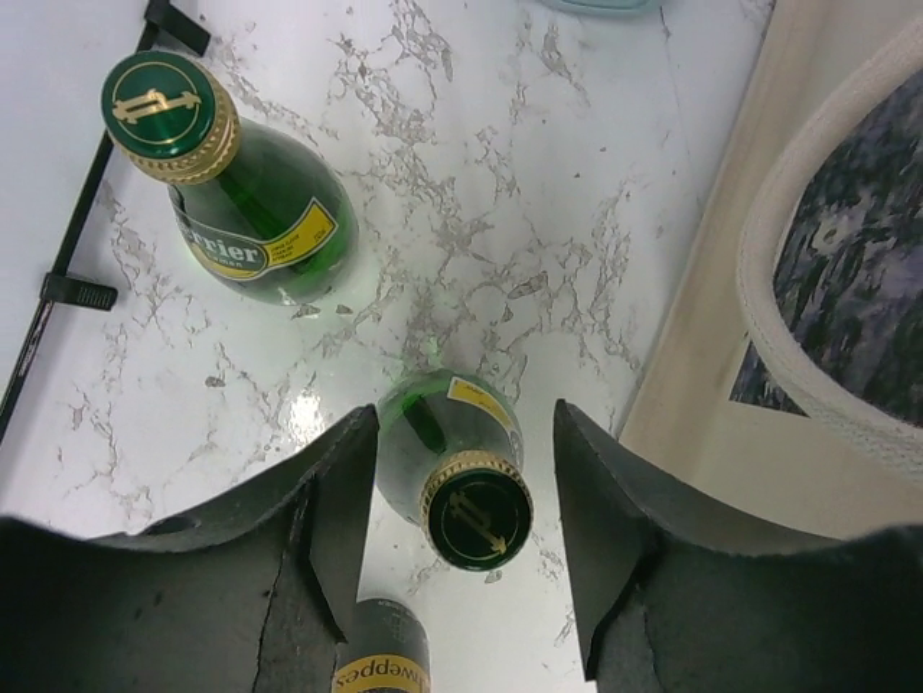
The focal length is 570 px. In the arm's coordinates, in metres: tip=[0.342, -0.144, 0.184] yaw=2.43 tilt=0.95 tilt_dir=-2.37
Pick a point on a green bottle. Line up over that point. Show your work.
Green bottle: at (264, 212)
Going straight down, the gripper lands at: (432, 400)
Gap right in the picture ≈ -0.059 m
Gap up in the picture ≈ 0.064 m
Picture right, in the arm's axes = (cos(yaw), sin(yaw)) = (cos(2.43), sin(2.43)) = (-0.757, 0.653)
Picture up, in the arm's axes = (-sin(yaw), cos(yaw)) = (-0.653, -0.757)
Move = gap right × picture right + gap up × picture up = -0.059 × (-0.757, 0.653) + 0.064 × (-0.653, -0.757) = (0.003, -0.087) m
New position = tip + move = (0.342, -0.144) + (0.003, -0.087) = (0.345, -0.231) m
Distance to move = √(0.003² + (-0.087)²) = 0.087 m
Lined up before the move (within 0.02 m)? 0.087 ≥ 0.02, so no
